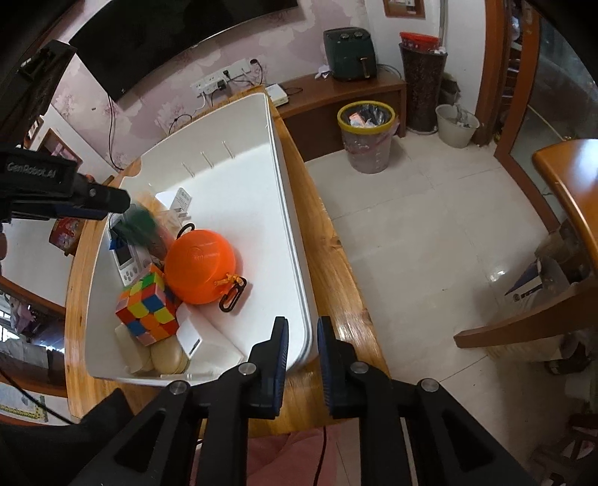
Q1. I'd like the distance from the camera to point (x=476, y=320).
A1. Roughly 27.4 in.

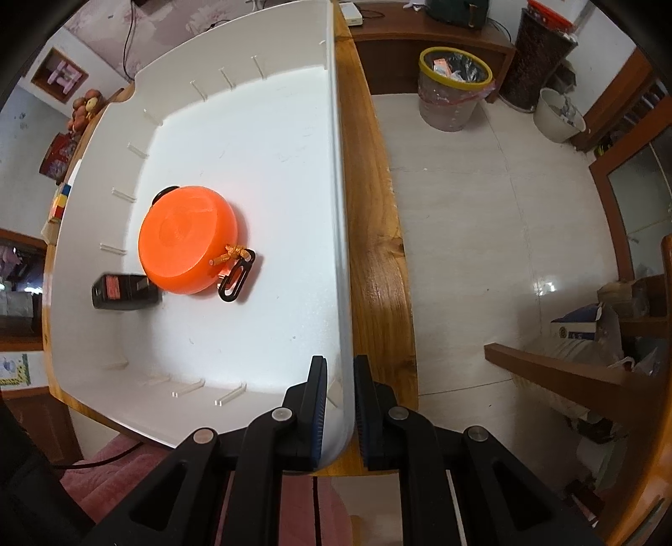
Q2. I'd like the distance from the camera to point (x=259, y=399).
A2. Roughly 6.0 in.

